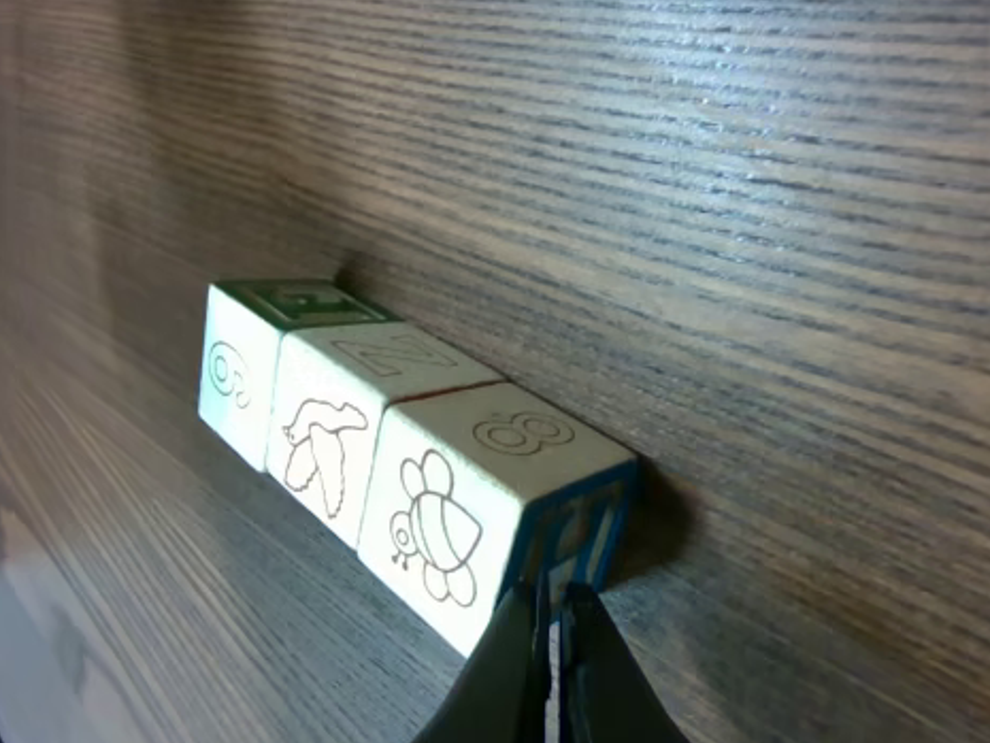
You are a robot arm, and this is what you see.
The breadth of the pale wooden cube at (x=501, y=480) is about 4.0 cm.
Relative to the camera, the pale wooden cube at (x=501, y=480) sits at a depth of 9.3 cm.
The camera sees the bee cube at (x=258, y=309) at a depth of 12.9 cm.
